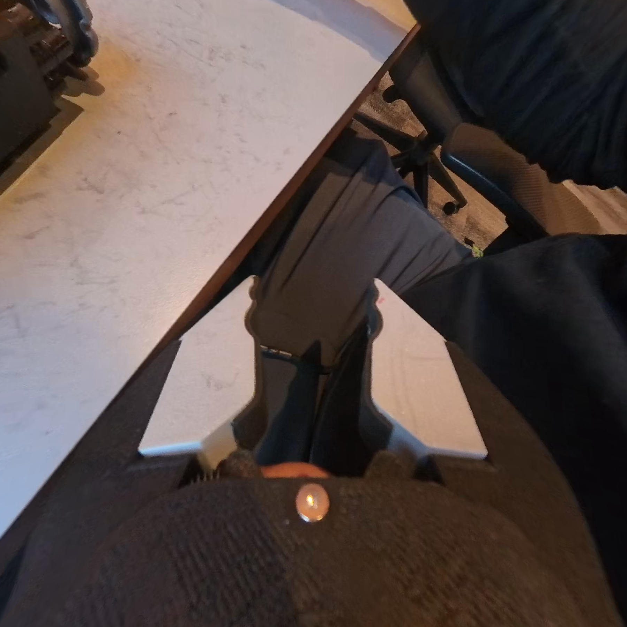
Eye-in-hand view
more distant of point (42, 397) / point (154, 110): point (154, 110)
deeper object, point (32, 424) vs point (77, 58): point (77, 58)
depth order point (626, 484) vs point (407, 533) - farther: point (626, 484)
point (455, 199) z distance from camera: 1.237 meters
